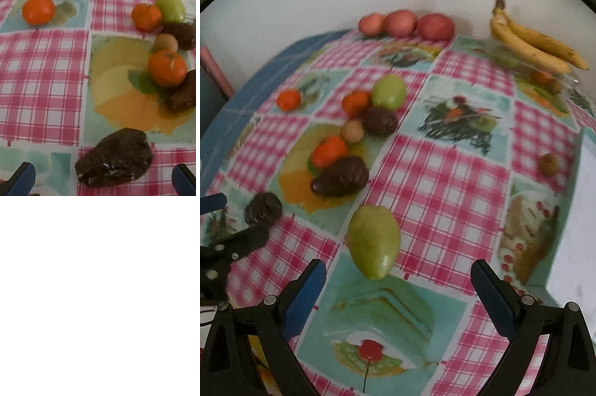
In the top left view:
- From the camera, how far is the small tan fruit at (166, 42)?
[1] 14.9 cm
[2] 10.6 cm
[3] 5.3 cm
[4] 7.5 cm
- [1]
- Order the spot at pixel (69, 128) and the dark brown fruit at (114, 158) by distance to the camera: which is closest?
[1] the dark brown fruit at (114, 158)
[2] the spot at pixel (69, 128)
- [1]
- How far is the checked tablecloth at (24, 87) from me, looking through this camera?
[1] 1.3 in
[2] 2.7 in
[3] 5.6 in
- [3]
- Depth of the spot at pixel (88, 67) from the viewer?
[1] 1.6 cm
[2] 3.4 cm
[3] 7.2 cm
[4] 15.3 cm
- [4]
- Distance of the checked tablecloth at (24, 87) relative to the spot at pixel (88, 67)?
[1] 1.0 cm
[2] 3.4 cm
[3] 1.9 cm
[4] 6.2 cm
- [4]
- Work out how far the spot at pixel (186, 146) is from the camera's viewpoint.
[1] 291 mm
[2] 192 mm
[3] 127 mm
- [3]
